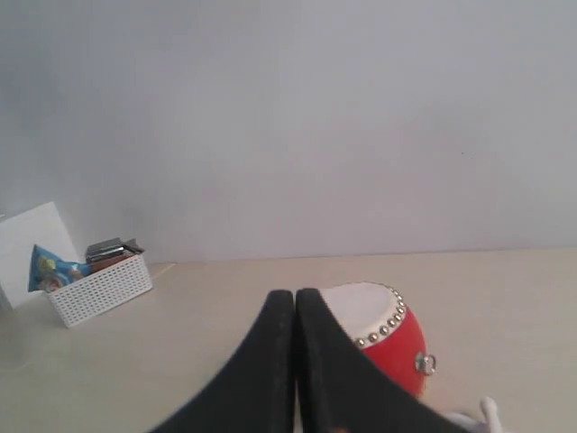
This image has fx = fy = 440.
the white perforated box at pixel (83, 299) aperture needed:
8.3 cm
more distant of the red drum at pixel (371, 311) / the white perforated box at pixel (83, 299):
the white perforated box
